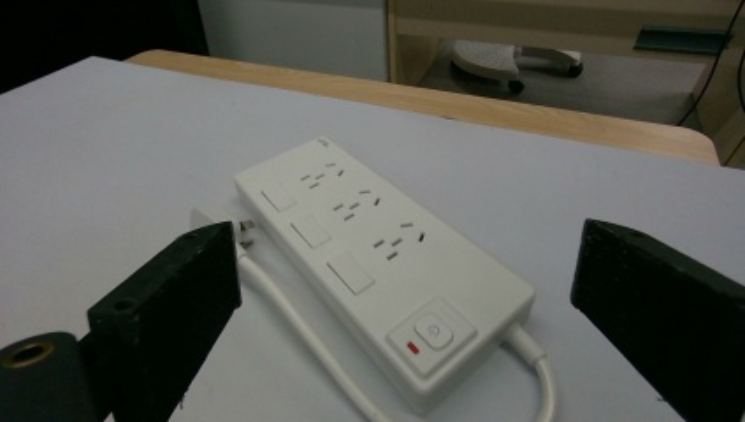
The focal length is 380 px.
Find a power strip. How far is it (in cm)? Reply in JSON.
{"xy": [427, 301], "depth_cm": 20.1}
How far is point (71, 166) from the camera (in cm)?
36.5
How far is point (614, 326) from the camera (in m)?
0.083
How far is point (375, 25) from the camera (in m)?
1.445
